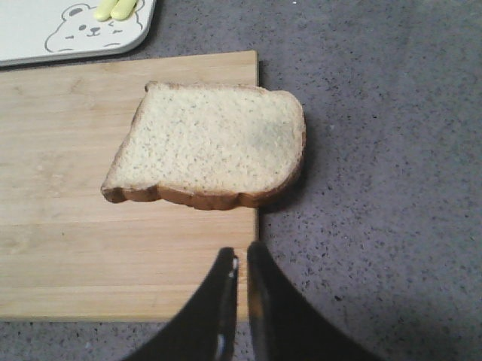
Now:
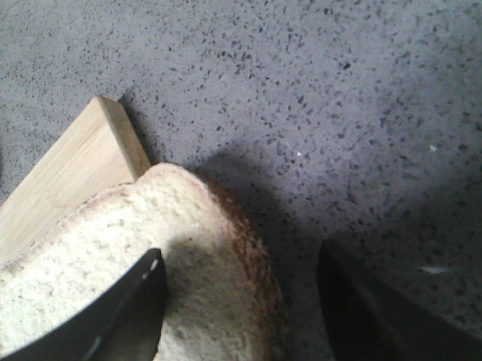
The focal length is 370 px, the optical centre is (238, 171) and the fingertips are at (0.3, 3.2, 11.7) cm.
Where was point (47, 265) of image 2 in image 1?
[199, 95]
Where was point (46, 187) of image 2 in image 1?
[198, 68]
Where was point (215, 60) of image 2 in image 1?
[320, 79]
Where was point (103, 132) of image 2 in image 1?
[250, 67]
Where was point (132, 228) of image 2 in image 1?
[257, 105]
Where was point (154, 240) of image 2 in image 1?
[265, 115]
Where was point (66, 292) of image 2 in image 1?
[205, 110]
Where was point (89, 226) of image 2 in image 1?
[234, 93]
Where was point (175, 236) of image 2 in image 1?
[277, 118]
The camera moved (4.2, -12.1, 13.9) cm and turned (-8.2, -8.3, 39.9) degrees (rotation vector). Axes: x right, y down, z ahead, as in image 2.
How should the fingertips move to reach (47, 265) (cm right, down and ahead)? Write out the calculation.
Match in image 1: (199, 95)
Lens distortion: small
Without the rotation = (199, 95) rotated by (8.2, 8.3, -39.9) degrees = (190, 70)
Disparity in y = 70 - 265 = -195 px
Pixels from centre = 70 - 171 = -101 px
Depth = (focal length × move down - pixels from centre × move ahead) / disparity = (370 × (-12.1) - (-101) × 13.9) / (-195) = (-4477 - (-1403.9)) / (-195) = -3073.1 / (-195) = 15.8 cm
Right of the camera = (x - centre x) × depth / focal length = (47 - 238) × 15.8 / 370 = -8.2 cm
Down from the camera = (y - centre y) × depth / focal length = (265 - 171) × 15.8 / 370 = 4.0 cm
Offset = (right, down, depth) - fingertips = (-8.2, 4.0, 15.8) - (0.3, 3.2, 11.7) = (-8.5, 0.8, 4.1) cm
Between the fingers? no
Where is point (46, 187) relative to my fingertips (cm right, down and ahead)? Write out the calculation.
Match in image 1: (198, 68)
Lens distortion: small
Without the rotation = (198, 68) rotated by (8.2, 8.3, -39.9) degrees = (171, 49)
Disparity in y = 49 - 187 = -138 px
Pixels from centre = 49 - 171 = -122 px
Depth = (focal length × move down - pixels from centre × move ahead) / disparity = (370 × (-12.1) - (-122) × 13.9) / (-138) = (-4477 - (-1695.8)) / (-138) = -2781.2 / (-138) = 20.2 cm
Right of the camera = (x - centre x) × depth / focal length = (46 - 238) × 20.2 / 370 = -10.5 cm
Down from the camera = (y - centre y) × depth / focal length = (187 - 171) × 20.2 / 370 = 0.9 cm
Offset = (right, down, depth) - fingertips = (-10.5, 0.9, 20.2) - (0.3, 3.2, 11.7) = (-10.8, -2.3, 8.5) cm
Between the fingers? no
